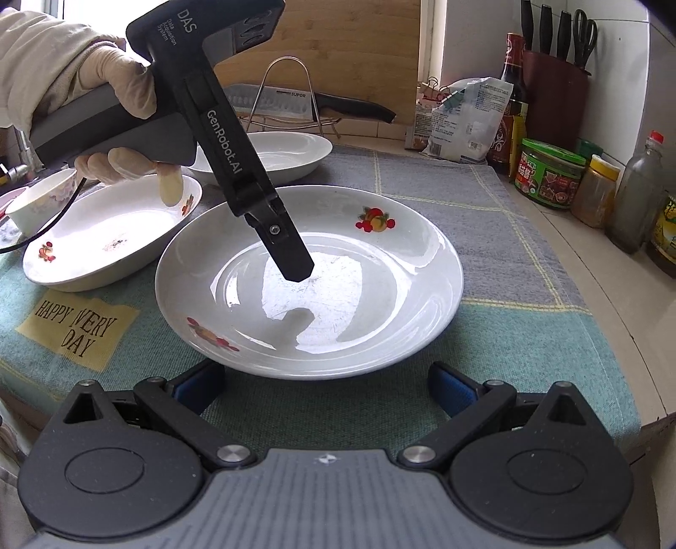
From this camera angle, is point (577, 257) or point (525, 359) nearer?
point (525, 359)

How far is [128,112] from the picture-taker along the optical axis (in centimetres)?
13.6

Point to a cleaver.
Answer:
(292, 101)

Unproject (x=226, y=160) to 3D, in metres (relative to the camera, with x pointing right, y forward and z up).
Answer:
(-0.042, 0.117, 0.053)

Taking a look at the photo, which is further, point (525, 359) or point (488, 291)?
point (488, 291)

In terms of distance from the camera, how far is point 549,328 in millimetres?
176

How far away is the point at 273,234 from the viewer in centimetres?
15.6

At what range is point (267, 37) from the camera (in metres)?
0.17

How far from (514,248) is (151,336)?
29.7 centimetres

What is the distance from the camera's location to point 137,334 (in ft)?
0.54

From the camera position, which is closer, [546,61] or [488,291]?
[488,291]

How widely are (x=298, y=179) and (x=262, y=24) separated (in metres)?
0.20

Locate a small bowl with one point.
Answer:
[42,199]

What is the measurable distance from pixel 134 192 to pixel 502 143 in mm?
513

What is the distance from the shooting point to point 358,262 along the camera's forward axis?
21.5 centimetres

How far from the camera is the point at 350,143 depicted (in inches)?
19.10

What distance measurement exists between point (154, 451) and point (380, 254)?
19.4 cm

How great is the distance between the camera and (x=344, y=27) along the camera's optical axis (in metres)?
0.37

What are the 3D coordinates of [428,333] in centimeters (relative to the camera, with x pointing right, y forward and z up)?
(4.3, 12.9, -1.9)
